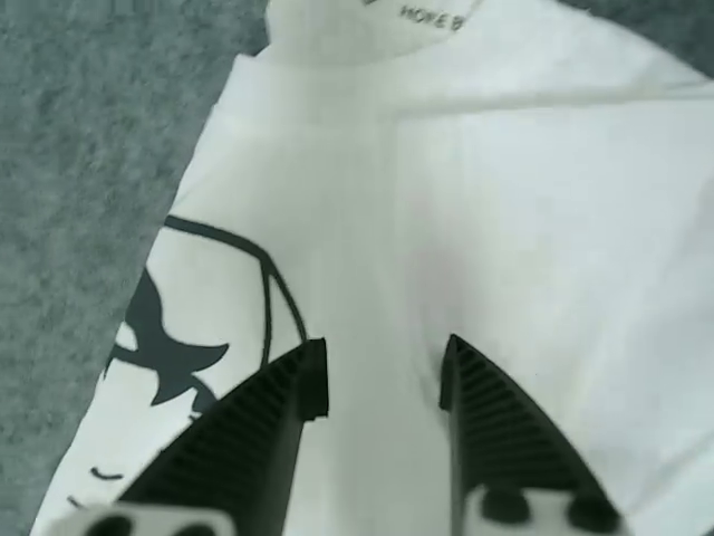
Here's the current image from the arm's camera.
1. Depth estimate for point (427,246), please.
Maybe 6.4 inches.
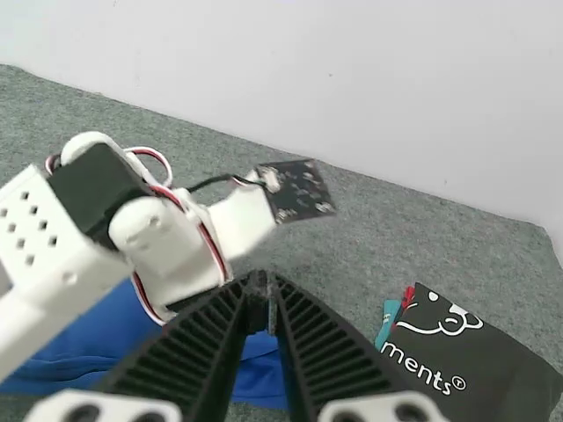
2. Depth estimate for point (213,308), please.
Maybe 4.2 inches.
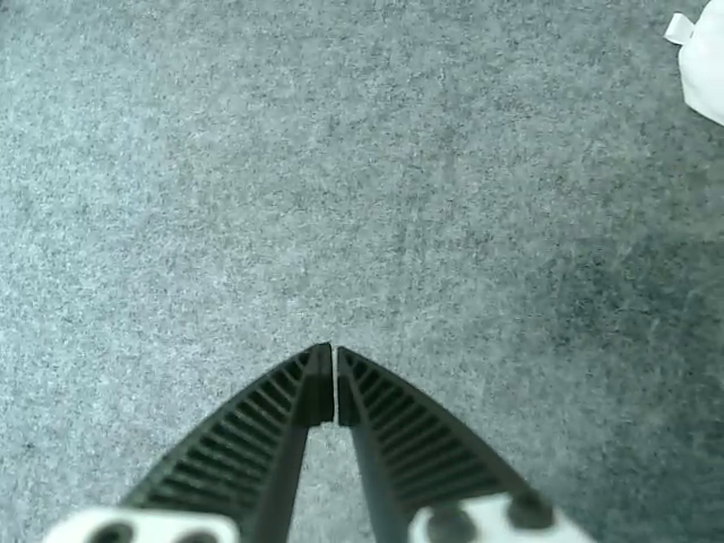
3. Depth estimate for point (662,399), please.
Maybe 9.4 inches.
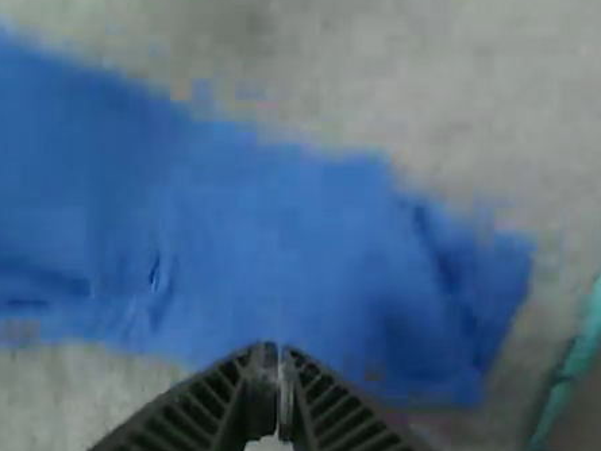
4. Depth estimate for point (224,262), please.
Maybe 10.1 inches.
